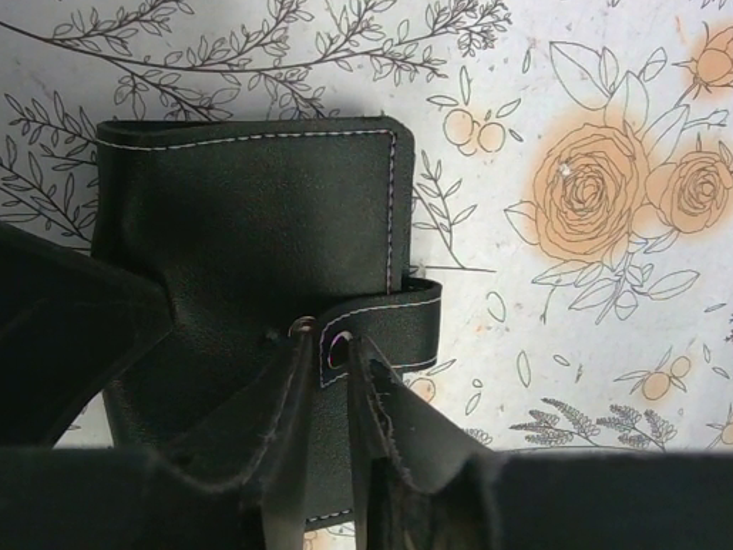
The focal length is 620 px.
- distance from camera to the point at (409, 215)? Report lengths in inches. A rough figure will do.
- Around 6 inches.
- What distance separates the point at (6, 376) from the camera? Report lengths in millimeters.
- Roughly 102 millimeters.
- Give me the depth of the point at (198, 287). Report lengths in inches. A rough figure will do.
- Its depth is about 5 inches.
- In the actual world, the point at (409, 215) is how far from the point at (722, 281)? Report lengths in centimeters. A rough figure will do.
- approx 13 centimeters
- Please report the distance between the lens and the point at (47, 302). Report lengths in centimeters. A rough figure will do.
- It's about 11 centimeters away.
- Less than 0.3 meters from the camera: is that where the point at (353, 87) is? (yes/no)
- yes
